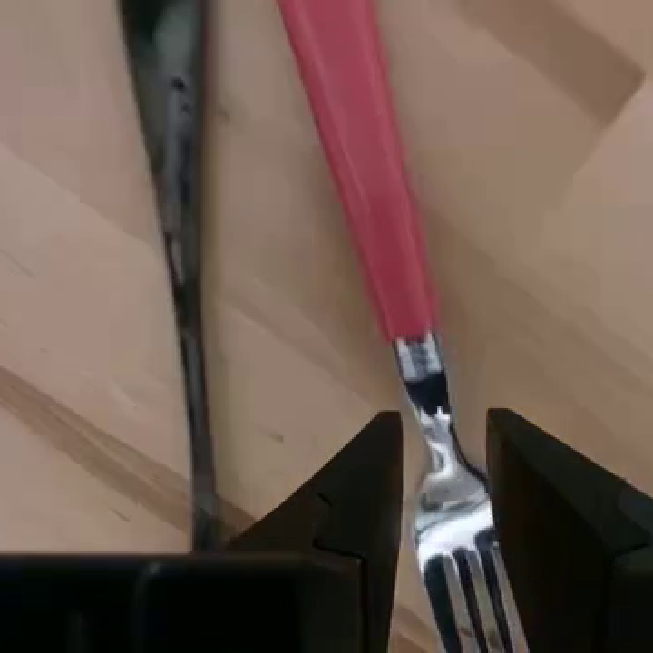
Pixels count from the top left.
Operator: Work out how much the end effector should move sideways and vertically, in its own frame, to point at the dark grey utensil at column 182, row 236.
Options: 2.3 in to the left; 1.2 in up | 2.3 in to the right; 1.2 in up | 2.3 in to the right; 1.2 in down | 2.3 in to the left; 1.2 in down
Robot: 2.3 in to the left; 1.2 in up
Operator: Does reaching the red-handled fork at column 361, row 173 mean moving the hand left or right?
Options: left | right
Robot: left
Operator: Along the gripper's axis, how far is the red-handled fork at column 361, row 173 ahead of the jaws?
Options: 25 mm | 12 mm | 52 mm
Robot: 25 mm
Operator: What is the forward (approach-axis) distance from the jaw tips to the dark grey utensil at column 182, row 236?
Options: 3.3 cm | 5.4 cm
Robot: 3.3 cm
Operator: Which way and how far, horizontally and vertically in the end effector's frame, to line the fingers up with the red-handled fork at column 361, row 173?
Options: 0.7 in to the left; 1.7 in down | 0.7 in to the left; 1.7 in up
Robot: 0.7 in to the left; 1.7 in up
